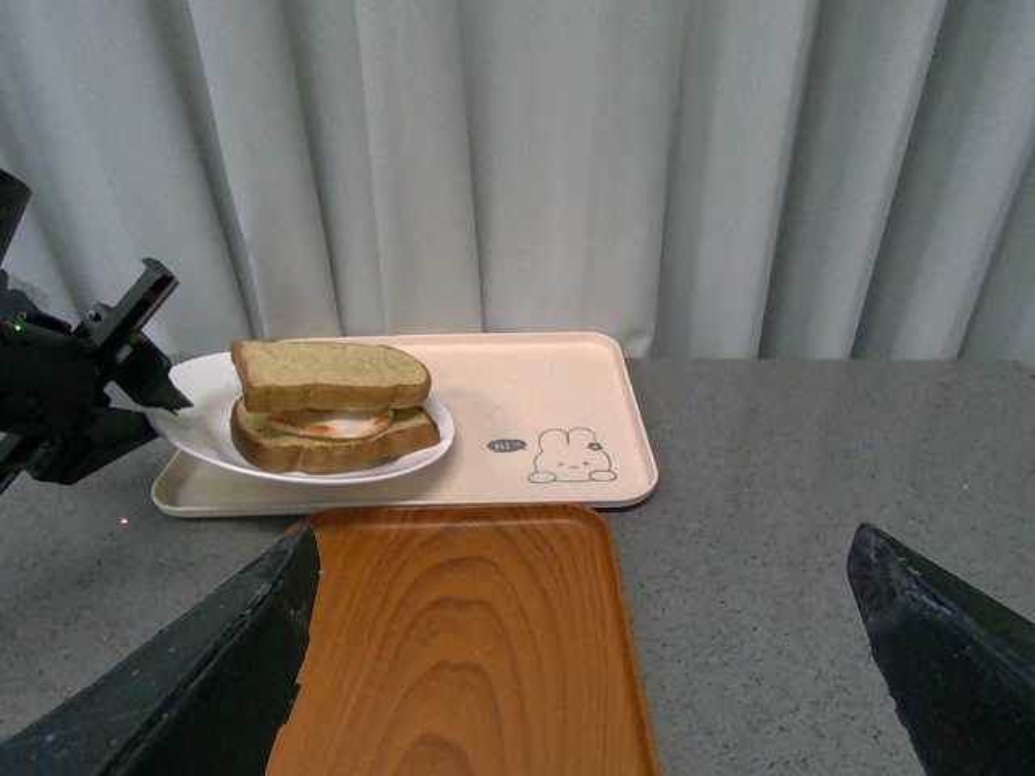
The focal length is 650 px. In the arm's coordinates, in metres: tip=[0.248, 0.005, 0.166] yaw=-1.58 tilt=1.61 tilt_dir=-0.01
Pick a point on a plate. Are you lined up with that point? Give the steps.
Plate: pixel (199, 429)
Spot straight below the gripper: below the image
Error right in the image ≈ -0.242 m
Error up in the image ≈ 0.312 m
Image right, in the arm's axes = (cos(yaw), sin(yaw)) = (cos(-1.58), sin(-1.58)) = (-0.009, -1.000)
Image up, in the arm's axes = (-sin(yaw), cos(yaw)) = (1.000, -0.009)
Move = error right · image right + error up · image up = -0.242 · (-0.009, -1.000) + 0.312 · (1.000, -0.009) = (0.314, 0.239) m
New position = tip + move = (0.248, 0.005) + (0.314, 0.239) = (0.562, 0.244) m
Length of the move = √(0.314² + 0.239²) = 0.395 m
Lined up (within 0.02 m)? 0.395 ≥ 0.02, so no
